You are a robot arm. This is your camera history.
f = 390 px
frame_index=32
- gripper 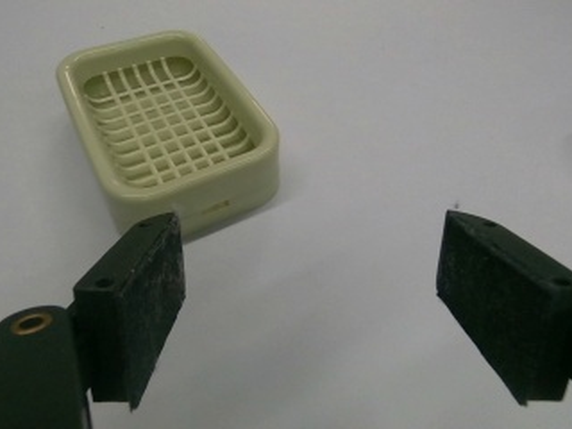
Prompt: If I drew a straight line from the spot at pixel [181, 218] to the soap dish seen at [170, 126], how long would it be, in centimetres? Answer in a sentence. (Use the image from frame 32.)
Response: The distance is about 5.8 centimeters.

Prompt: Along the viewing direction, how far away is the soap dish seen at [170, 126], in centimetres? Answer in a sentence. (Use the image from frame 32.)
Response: I'd say 20.0 centimeters.

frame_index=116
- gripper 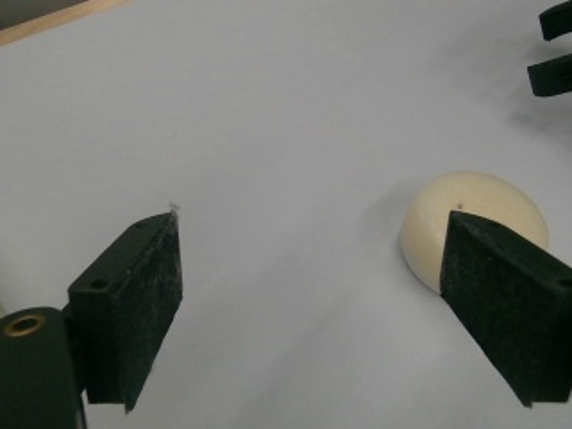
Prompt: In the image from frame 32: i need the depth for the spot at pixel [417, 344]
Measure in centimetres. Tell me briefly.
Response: Depth: 16.0 centimeters.

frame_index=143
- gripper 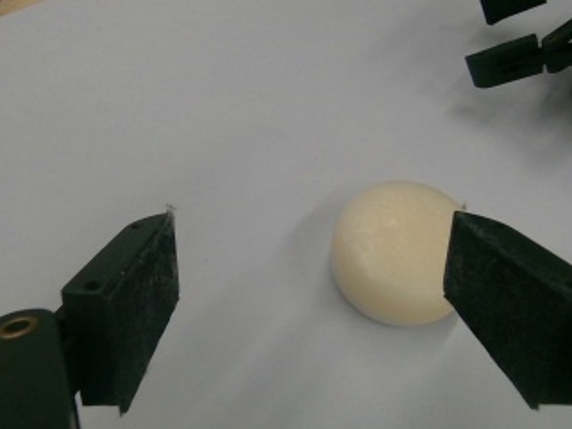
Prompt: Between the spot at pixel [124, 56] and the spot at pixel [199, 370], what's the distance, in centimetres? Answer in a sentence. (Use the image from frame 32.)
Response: I get 17.9 centimeters.

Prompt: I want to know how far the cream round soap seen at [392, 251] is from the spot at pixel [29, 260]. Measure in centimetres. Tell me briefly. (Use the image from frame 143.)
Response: Approximately 18.1 centimeters.

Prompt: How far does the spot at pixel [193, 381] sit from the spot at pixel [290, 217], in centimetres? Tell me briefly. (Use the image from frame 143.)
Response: 9.7 centimeters

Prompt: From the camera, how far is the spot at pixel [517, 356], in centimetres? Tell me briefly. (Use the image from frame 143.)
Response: Maybe 7.7 centimeters.

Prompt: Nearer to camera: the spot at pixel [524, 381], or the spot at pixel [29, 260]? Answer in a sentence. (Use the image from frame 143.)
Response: The spot at pixel [524, 381] sits closer.

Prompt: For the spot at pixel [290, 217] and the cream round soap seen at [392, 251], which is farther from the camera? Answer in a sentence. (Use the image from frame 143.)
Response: The spot at pixel [290, 217] lies farther out.

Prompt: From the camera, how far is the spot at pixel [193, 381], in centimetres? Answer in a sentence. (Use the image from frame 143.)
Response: The spot at pixel [193, 381] sits about 16.5 centimeters away.

